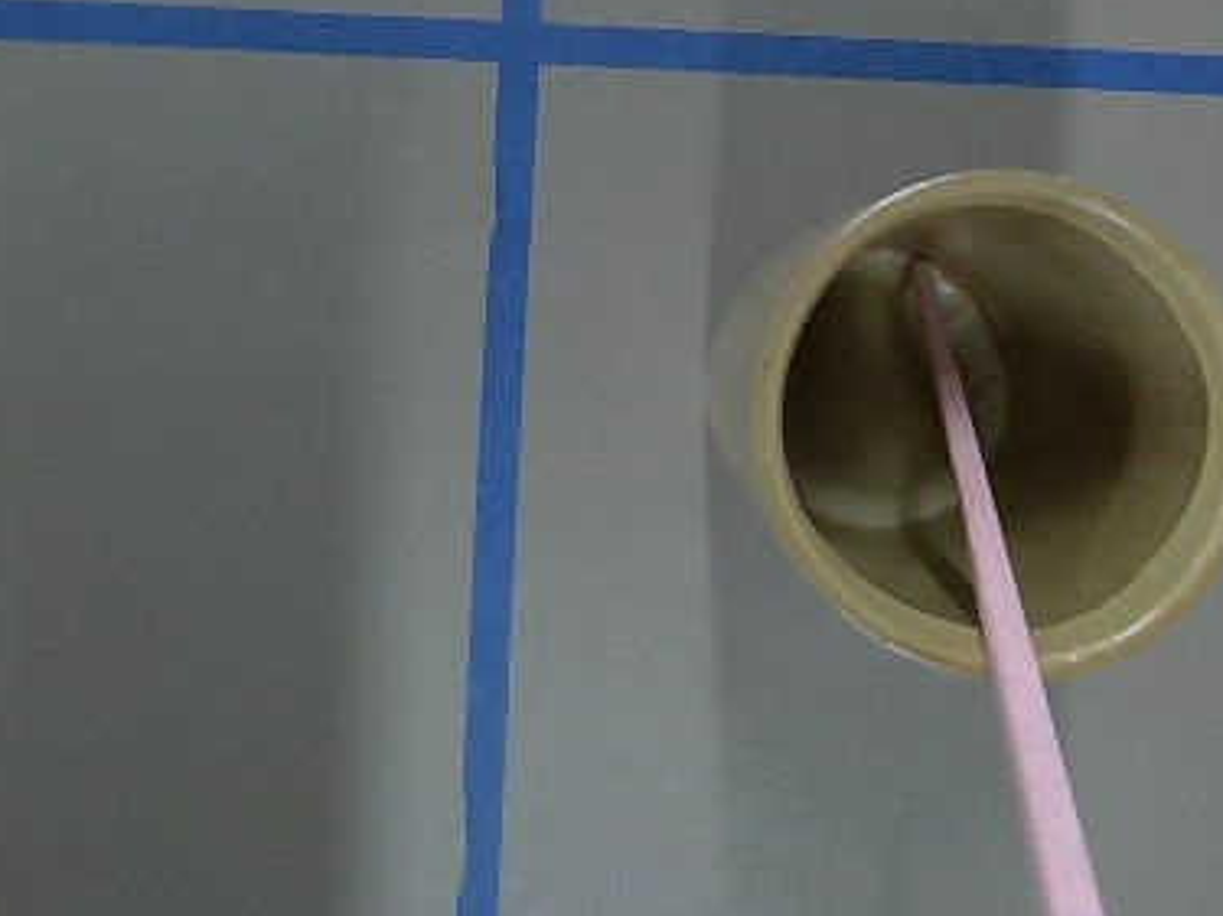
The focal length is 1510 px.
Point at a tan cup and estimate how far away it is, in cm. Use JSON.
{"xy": [1103, 360], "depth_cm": 29.3}
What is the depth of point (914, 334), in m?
0.36
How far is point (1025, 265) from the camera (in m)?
0.30
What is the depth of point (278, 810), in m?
0.36
